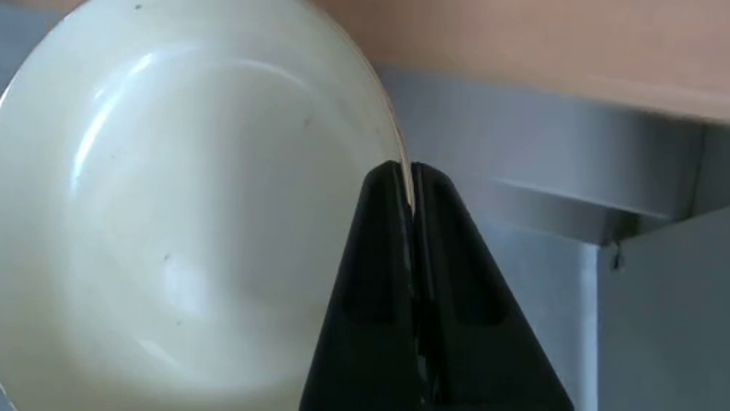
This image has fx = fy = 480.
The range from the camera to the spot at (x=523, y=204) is 817 millimeters.
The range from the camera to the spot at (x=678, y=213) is 504 millimeters.
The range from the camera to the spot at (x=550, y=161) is 536 millimeters.
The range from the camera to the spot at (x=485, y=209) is 834 millimeters.
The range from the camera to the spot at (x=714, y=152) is 463 millimeters.
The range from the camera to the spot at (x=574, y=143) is 530 millimeters.
